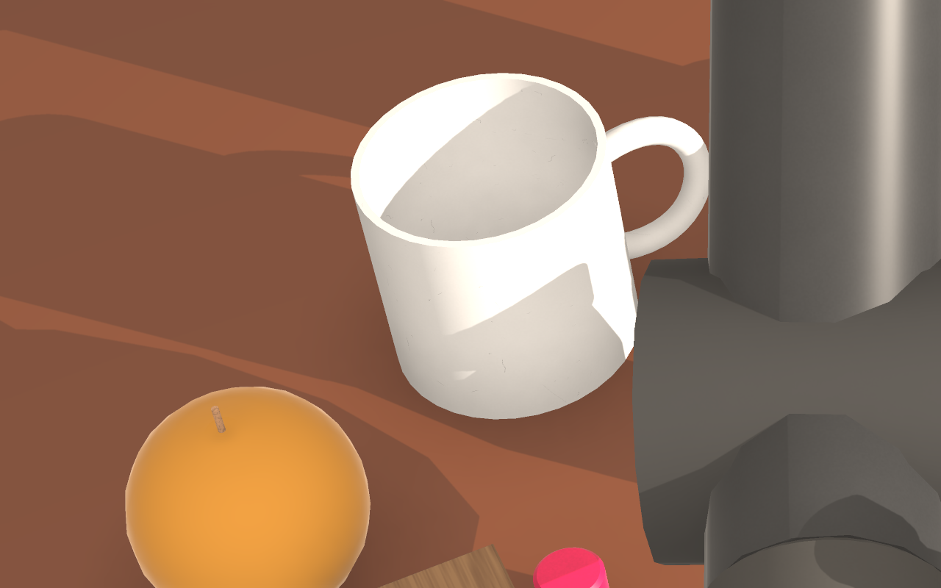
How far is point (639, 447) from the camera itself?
863 mm

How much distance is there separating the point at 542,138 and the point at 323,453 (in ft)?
0.540

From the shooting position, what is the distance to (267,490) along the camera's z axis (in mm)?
989

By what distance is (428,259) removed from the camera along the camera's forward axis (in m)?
1.040

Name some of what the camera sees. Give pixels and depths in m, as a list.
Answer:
- mug (531, 282): 1.045 m

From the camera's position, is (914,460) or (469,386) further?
(469,386)

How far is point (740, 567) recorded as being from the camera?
2.715ft

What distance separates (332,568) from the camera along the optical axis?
1.005m

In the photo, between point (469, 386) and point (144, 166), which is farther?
point (144, 166)

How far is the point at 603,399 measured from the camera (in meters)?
1.086

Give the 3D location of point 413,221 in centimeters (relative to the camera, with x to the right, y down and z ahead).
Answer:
(-2.1, -2.6, 111.8)

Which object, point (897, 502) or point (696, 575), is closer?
point (897, 502)

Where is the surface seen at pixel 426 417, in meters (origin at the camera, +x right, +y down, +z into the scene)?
(-0.016, 0.043, 1.095)

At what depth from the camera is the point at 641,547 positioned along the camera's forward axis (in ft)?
3.391

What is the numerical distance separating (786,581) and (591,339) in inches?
10.66

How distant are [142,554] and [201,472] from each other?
0.038 meters

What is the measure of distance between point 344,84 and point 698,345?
1.322 ft

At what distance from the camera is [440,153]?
111.0 centimetres
